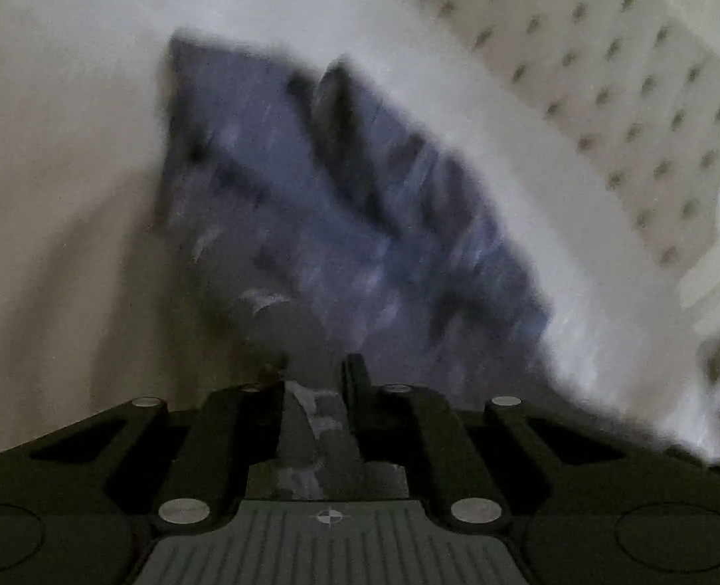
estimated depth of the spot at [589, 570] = 5.1 centimeters
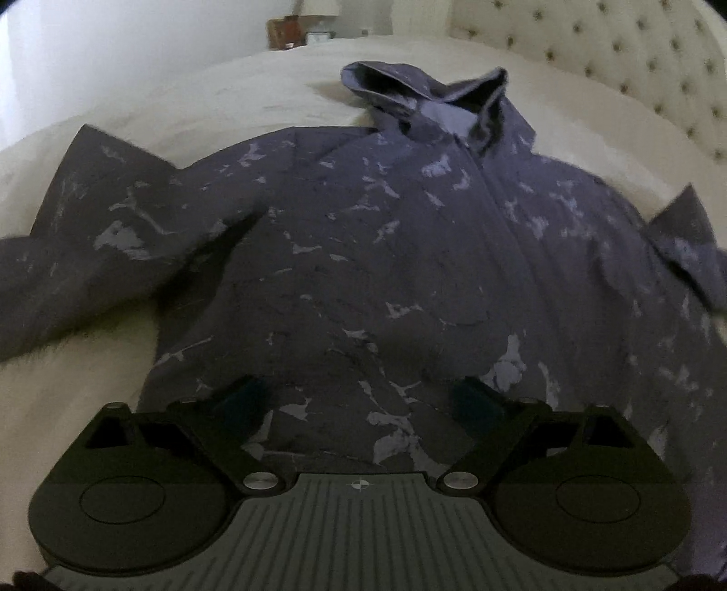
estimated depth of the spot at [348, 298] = 16.5 centimeters
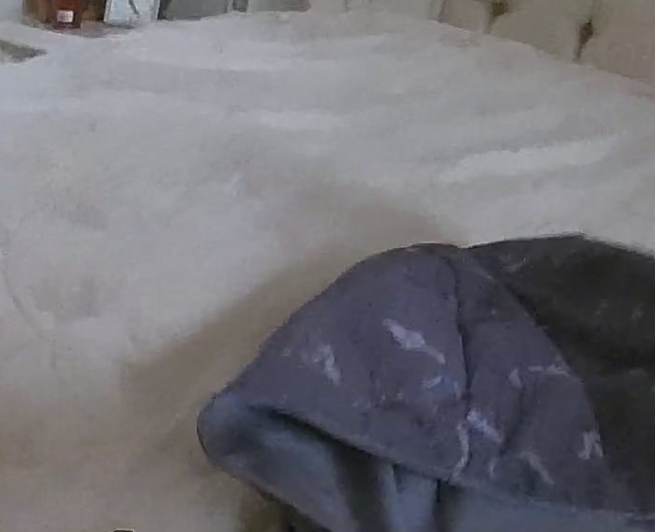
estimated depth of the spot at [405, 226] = 42.4 centimeters
